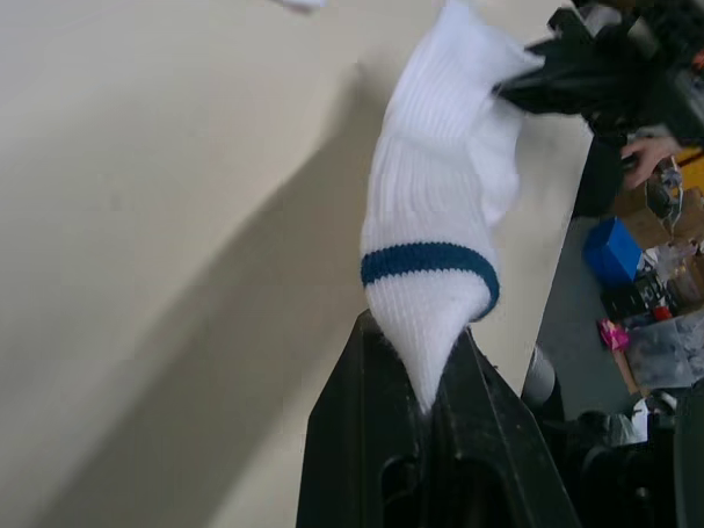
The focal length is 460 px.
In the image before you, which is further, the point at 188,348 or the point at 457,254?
the point at 188,348

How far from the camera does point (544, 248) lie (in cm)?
29.2

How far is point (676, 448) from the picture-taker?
251 mm

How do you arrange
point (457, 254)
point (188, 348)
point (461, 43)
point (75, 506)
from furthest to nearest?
point (461, 43), point (188, 348), point (75, 506), point (457, 254)

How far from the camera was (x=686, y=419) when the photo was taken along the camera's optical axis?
256 mm

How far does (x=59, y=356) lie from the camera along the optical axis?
112 millimetres

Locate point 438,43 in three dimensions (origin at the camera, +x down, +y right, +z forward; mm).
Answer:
(-80, 32, 165)

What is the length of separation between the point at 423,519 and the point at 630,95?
0.215 m

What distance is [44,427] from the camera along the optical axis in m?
0.105

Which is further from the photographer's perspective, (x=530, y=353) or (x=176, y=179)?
(x=530, y=353)

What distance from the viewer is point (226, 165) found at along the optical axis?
16.5 cm

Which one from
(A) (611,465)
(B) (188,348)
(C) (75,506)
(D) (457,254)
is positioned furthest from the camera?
(A) (611,465)

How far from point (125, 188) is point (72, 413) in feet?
0.215

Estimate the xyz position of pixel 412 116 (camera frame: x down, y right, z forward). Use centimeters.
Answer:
(-4.6, 1.9, 14.2)

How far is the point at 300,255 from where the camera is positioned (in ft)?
0.556

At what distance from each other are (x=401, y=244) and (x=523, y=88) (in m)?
0.151

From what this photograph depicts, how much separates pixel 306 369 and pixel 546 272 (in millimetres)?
191

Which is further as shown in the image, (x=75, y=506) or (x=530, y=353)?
(x=530, y=353)

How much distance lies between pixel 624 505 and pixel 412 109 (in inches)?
11.17

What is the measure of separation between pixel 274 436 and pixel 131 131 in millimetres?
106

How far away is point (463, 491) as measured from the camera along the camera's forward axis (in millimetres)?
58

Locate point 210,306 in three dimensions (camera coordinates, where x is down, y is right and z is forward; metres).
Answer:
(0.013, -0.043, 0.141)

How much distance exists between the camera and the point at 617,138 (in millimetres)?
231
